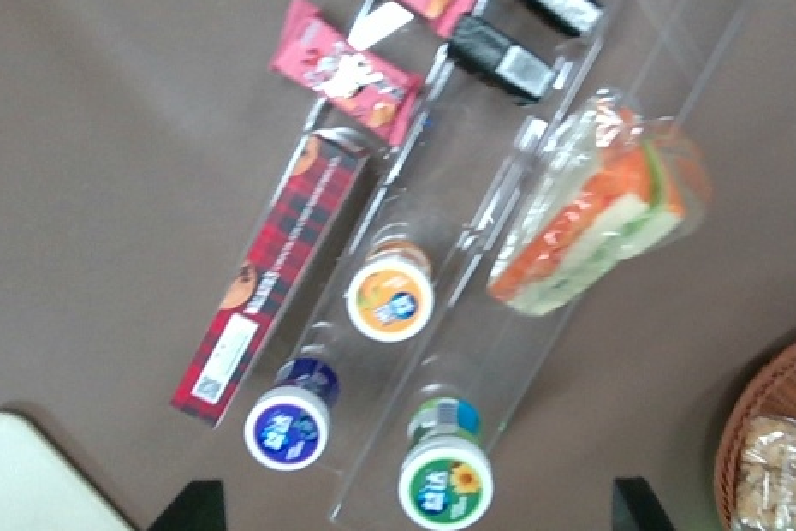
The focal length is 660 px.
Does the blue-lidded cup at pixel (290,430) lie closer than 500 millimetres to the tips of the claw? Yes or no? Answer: Yes.
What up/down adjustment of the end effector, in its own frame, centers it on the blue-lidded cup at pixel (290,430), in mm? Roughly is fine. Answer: Down by 97 millimetres.
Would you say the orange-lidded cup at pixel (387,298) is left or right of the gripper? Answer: Left.
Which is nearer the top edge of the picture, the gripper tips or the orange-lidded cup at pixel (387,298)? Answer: The orange-lidded cup at pixel (387,298).
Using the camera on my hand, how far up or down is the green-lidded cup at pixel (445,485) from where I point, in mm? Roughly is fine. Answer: Down by 108 millimetres.
